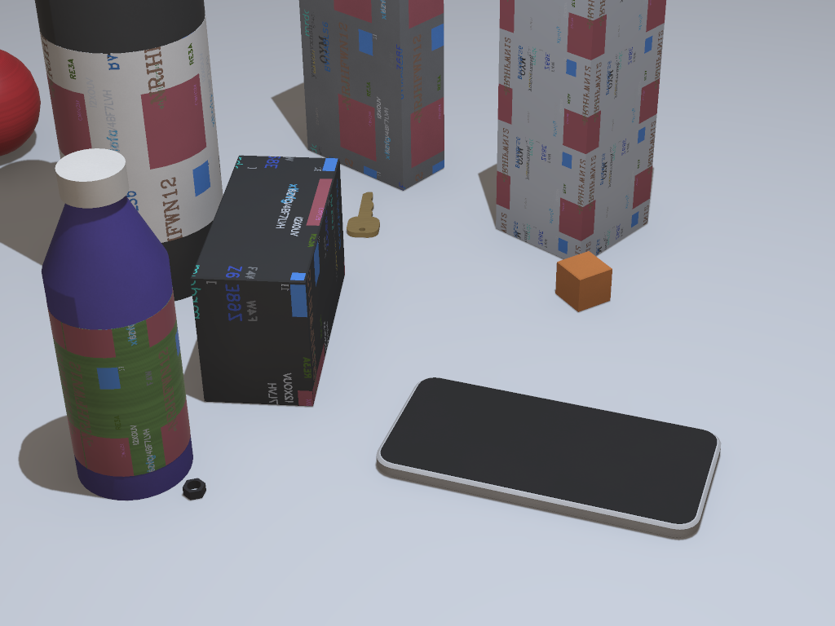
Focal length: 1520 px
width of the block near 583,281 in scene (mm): 34
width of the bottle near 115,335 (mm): 55
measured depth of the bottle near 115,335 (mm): 673
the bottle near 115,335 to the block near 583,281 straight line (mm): 284
